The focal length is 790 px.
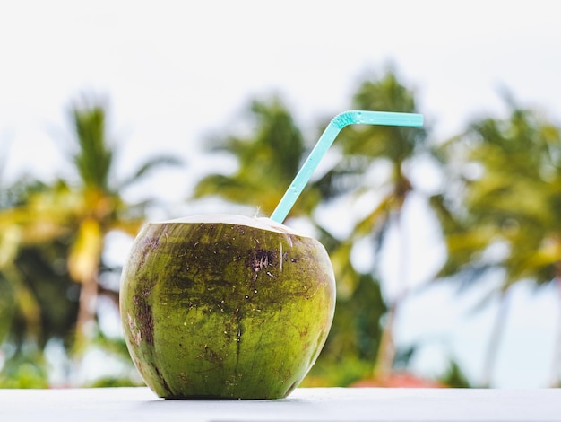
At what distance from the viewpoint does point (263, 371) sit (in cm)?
144

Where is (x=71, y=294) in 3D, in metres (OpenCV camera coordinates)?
(-4.78, 1.91, 18.03)

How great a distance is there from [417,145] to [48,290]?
8776 millimetres

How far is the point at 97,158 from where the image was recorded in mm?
14242

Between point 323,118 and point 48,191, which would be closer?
point 323,118

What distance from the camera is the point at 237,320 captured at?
1.39 m

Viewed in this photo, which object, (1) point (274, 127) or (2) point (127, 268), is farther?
(1) point (274, 127)

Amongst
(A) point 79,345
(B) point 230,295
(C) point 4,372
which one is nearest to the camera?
(B) point 230,295

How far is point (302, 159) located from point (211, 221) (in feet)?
44.6

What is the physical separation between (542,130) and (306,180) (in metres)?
14.1

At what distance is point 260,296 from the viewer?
140 cm

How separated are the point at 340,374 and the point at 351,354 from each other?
4.56 meters

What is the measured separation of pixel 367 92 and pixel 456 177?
241 centimetres

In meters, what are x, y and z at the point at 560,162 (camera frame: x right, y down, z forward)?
(5.04, -0.88, 14.21)

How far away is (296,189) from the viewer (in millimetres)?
1632

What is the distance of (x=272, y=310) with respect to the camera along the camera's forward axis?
141 cm

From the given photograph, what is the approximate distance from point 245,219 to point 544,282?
1527 centimetres

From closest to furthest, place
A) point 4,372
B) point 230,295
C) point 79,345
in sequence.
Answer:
1. point 230,295
2. point 4,372
3. point 79,345

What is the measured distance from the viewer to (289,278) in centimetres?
143

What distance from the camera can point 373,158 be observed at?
14445mm

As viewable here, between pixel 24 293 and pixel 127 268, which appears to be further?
pixel 24 293

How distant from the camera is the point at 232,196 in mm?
14406

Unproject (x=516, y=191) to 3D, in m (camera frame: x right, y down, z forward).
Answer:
(4.04, -0.33, 13.52)
